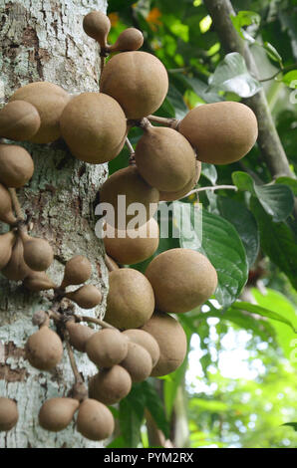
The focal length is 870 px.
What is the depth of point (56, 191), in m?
0.630
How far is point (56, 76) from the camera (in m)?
0.660
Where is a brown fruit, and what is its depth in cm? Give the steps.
Location: (220, 131)
Edge pixels: (178, 129), (257, 131)
Size in the image = sqrt((257 - 178)^2 + (131 - 129)^2) = 79 px
Real size ≈ 5.9 cm
Distance = focal length * real size / size in the image = 870 * 5.9 / 79 = 65.0 cm
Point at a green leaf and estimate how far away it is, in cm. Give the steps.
Location: (214, 248)
Edge pixels: (178, 201), (241, 289)
Size in the image = sqrt((241 - 178)^2 + (289 - 201)^2) = 108 px
Real size ≈ 10.6 cm
Distance = focal length * real size / size in the image = 870 * 10.6 / 108 = 85.4 cm
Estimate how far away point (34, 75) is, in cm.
65.4
